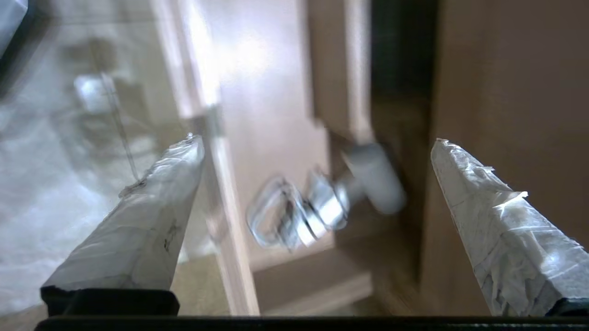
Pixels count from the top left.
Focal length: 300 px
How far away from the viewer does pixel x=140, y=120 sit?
25.2in, roughly.

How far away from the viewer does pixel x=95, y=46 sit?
22.5in, roughly.

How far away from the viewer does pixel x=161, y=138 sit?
26.3in, roughly.

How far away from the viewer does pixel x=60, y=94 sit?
22.6in, roughly.

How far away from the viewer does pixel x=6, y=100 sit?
21.6in, roughly.

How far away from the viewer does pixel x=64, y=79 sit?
22.4in, roughly.

